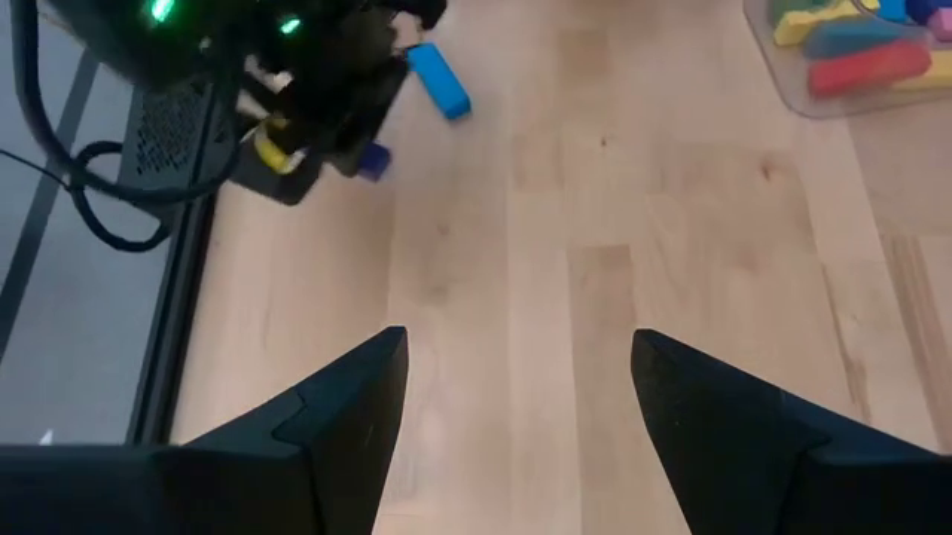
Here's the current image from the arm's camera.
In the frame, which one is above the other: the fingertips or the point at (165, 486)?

The fingertips

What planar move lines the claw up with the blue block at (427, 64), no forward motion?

5.8 cm left, 8.4 cm up

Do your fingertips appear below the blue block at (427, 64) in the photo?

Yes

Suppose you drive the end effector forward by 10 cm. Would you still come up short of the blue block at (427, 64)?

Yes

